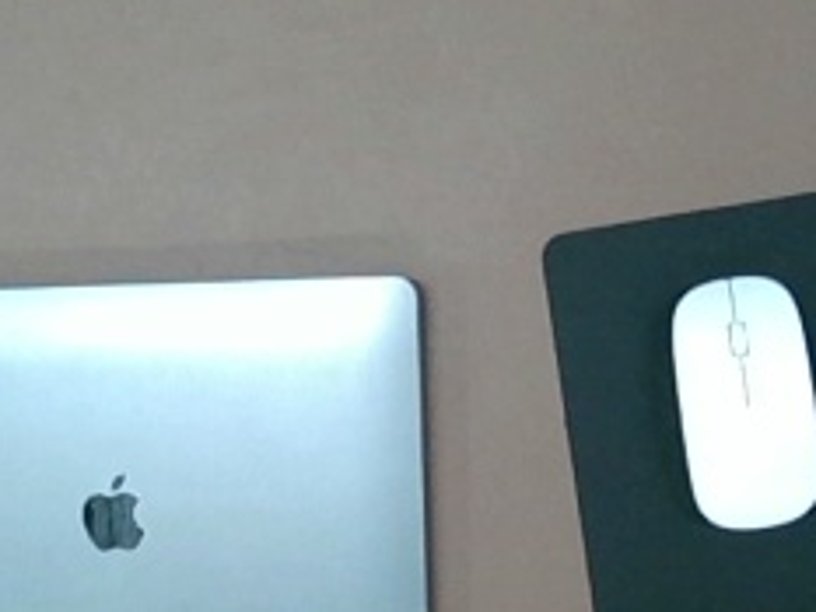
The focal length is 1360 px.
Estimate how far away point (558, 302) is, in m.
0.624
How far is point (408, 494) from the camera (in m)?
0.634
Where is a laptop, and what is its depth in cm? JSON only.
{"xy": [113, 501], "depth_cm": 65.4}
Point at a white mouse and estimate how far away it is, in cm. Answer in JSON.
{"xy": [737, 326], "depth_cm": 59.3}
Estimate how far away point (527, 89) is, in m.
0.614
